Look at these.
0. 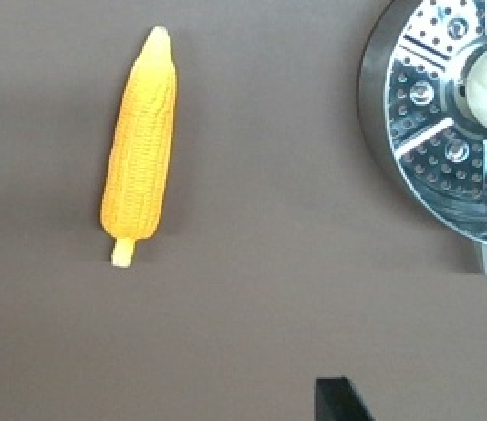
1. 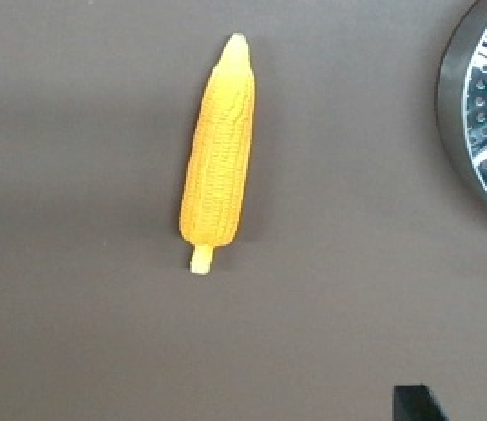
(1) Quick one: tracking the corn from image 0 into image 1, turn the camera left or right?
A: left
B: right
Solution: B
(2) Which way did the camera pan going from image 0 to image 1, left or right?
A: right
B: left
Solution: B
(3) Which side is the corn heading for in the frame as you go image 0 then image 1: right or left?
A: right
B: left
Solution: A
